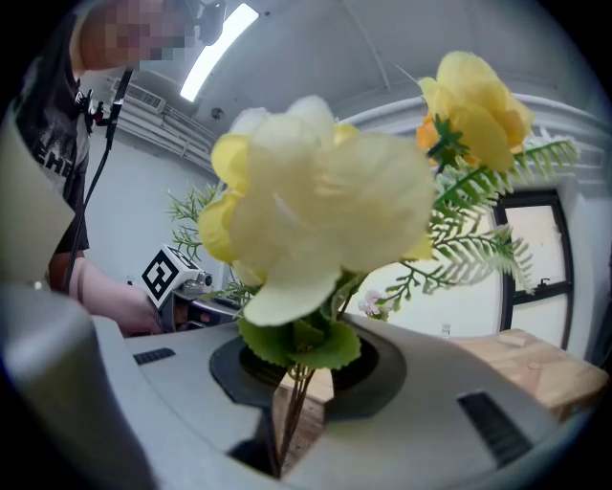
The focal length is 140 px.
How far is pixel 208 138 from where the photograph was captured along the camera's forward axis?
1.749 meters

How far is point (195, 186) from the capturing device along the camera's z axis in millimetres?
2044

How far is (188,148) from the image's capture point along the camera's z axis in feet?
5.138

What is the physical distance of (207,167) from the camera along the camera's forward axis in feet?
6.664
